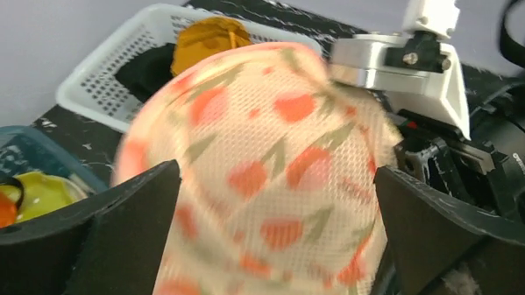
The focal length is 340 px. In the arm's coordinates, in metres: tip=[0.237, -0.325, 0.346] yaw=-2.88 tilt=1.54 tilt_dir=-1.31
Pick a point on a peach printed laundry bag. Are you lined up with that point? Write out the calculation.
Peach printed laundry bag: at (277, 239)
Going straight down, the gripper lands at: (280, 209)
Error right in the picture ≈ -0.002 m
Error up in the picture ≈ -0.011 m
Picture right, in the arm's axes = (cos(yaw), sin(yaw)) = (cos(-2.88), sin(-2.88)) = (-0.966, -0.259)
Picture up, in the arm's axes = (-sin(yaw), cos(yaw)) = (0.259, -0.966)
Move = error right * picture right + error up * picture up = -0.002 * (-0.966, -0.259) + (-0.011) * (0.259, -0.966) = (-0.001, 0.011) m
Target = tip + move = (0.237, -0.325) + (-0.001, 0.011) = (0.236, -0.314) m
Length of the move = sqrt((-0.001)^2 + 0.011^2) = 0.011 m
Lined up (within 0.02 m)? 0.011 < 0.02, so yes
